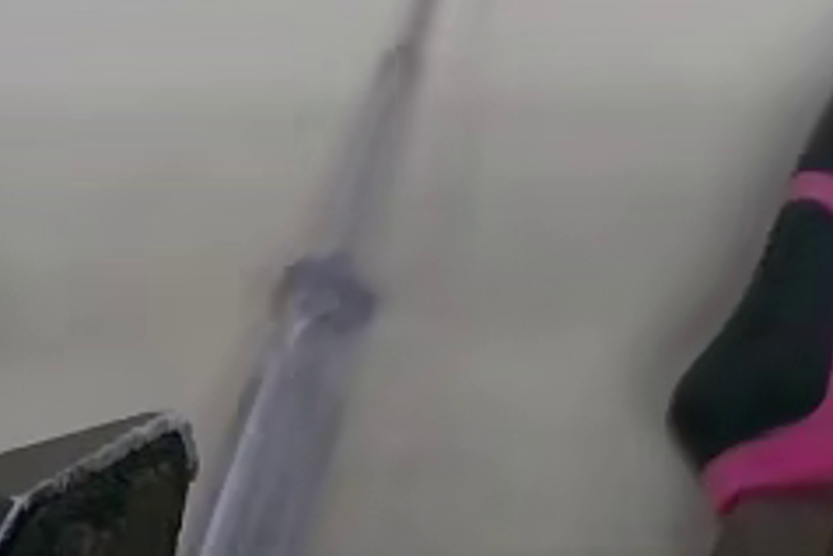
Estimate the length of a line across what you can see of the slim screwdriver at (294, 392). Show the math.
Real size ≈ 1.3 cm
Edges: (248, 379), (345, 406)
Size in pixels = √((345 - 248)² + (406 - 379)²) = 101 px
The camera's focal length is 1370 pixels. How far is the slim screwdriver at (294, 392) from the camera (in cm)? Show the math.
Depth = focal length × real size / size in pixels = 1370 × 1.3 / 101 = 17.6 cm
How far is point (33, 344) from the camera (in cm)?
17.9
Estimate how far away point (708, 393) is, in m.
0.153
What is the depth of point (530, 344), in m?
0.174
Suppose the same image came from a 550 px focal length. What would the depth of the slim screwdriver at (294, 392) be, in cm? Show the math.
Depth = focal length × real size / size in pixels = 550 × 1.3 / 101 = 7.1 cm
